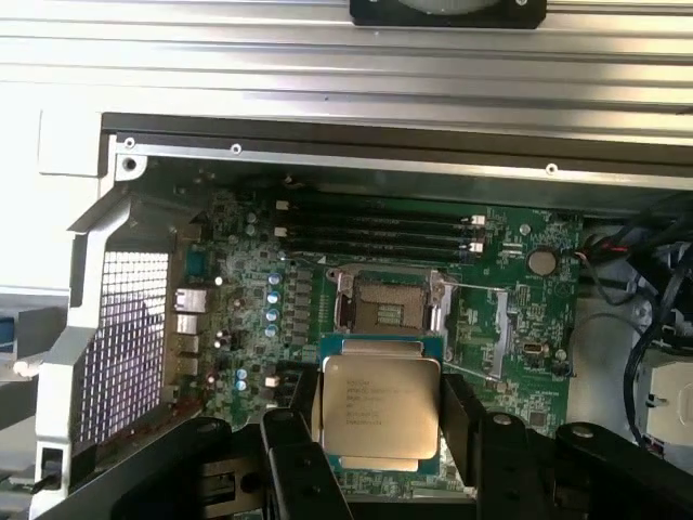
Q1. Judge whether the cpu @ x=379, y=412 lies more than 0.08 meters away from the camera. Write 1 for yes and 0 for no.
A1. 1

Q2. Seen from the camera, which is farther off, pixel x=132, y=126 or pixel x=624, y=106?
A2. Pixel x=624, y=106

Q3. what depth is pixel x=134, y=348 at
A3. 0.269 meters

Q4. What distance is pixel x=501, y=82 from the camera at?
A4. 0.355 meters

Q5. Let me know the depth of pixel x=556, y=208.
A5. 0.327 meters

Q6. Which of these is closer to the viewer: pixel x=198, y=158 or pixel x=337, y=15?
A6. Pixel x=198, y=158

Q7. how far away is the cpu @ x=379, y=412 from pixel x=132, y=126
A7. 0.166 meters

